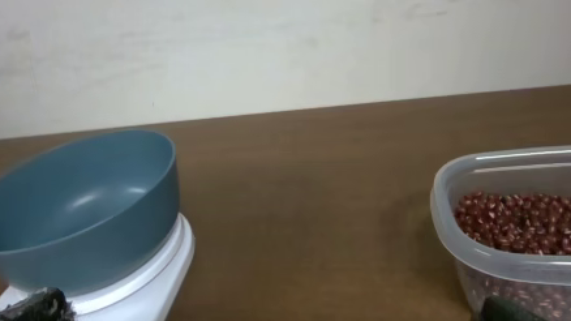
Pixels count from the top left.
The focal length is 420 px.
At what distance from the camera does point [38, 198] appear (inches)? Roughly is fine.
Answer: That's 15 in.
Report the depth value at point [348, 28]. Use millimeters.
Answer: 565 mm or so.
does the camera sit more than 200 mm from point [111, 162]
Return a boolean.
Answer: True
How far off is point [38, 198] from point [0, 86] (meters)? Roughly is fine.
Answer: The distance is about 0.44 m.
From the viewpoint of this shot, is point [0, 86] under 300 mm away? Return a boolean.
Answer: False
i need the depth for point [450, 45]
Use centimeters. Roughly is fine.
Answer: That's 56 cm.
